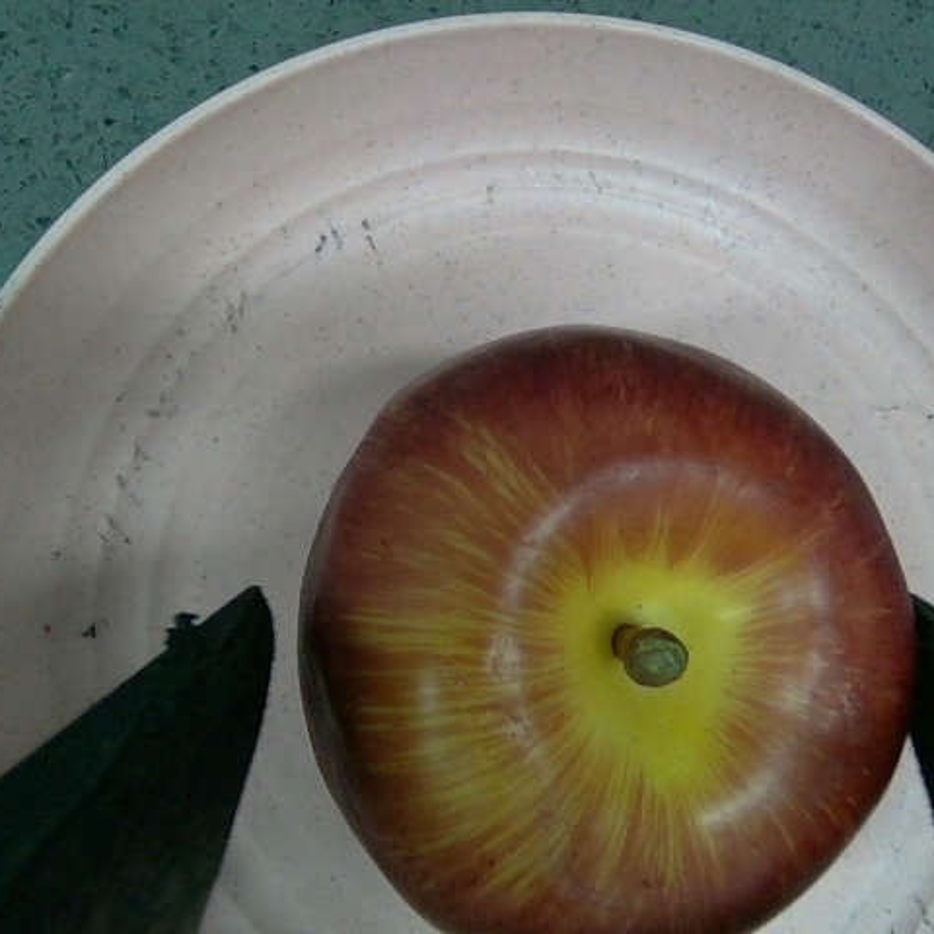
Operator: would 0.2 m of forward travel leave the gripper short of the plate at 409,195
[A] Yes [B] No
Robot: [B] No
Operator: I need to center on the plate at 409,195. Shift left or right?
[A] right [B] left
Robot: [B] left
